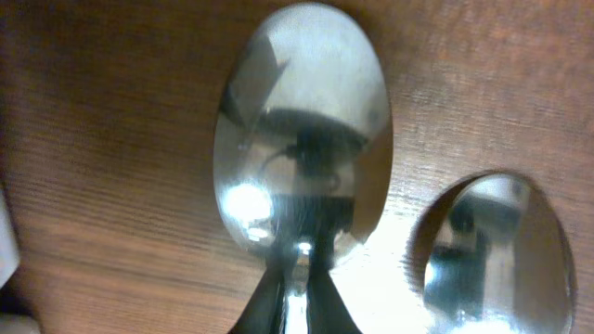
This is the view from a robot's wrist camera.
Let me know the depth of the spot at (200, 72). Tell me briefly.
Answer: The spot at (200, 72) is at a depth of 7.8 centimeters.
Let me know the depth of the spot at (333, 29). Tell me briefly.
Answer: The spot at (333, 29) is at a depth of 6.8 centimeters.
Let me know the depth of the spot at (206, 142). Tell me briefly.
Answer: The spot at (206, 142) is at a depth of 8.5 centimeters.
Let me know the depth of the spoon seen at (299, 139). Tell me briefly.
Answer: The spoon seen at (299, 139) is at a depth of 7.7 centimeters.
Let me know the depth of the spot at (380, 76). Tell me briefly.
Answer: The spot at (380, 76) is at a depth of 7.2 centimeters.
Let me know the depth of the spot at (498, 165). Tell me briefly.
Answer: The spot at (498, 165) is at a depth of 8.2 centimeters.
